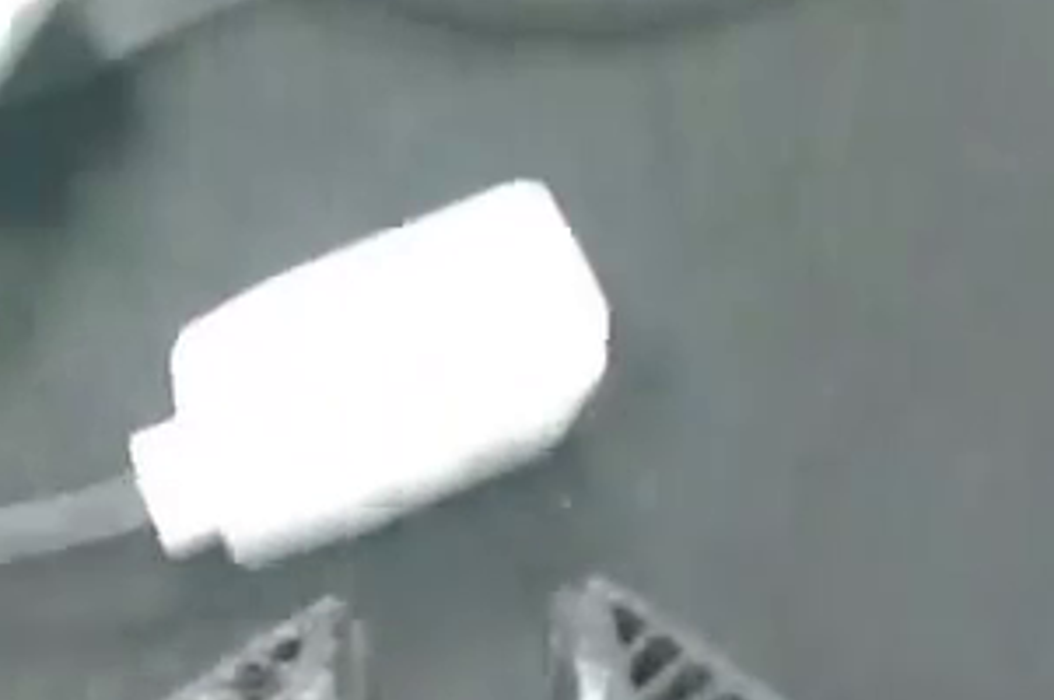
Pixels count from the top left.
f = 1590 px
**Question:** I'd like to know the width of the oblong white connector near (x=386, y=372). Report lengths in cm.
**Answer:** roughly 3.2 centimeters

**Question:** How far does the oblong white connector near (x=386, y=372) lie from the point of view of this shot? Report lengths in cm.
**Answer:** It's roughly 18.3 centimeters from the lens.

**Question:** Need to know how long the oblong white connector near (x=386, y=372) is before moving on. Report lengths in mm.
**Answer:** Around 59 millimeters, longest side.

